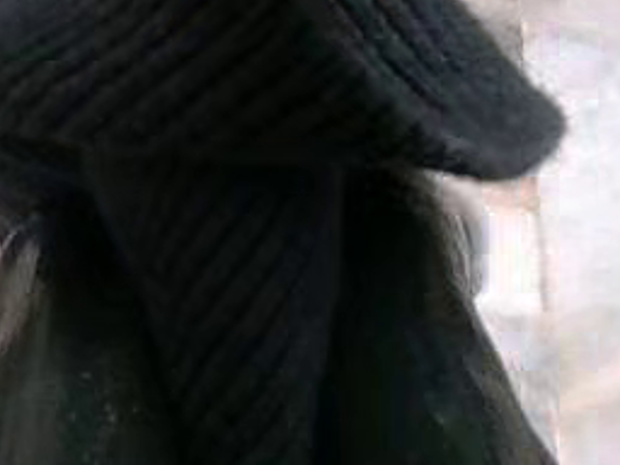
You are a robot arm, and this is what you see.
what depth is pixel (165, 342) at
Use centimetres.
6.1
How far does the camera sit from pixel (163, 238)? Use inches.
2.4
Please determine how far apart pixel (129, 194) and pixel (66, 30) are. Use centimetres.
1.1
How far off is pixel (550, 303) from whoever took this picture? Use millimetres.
880
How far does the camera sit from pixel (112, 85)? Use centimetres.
5.8
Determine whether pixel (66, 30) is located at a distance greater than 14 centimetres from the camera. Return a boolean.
false
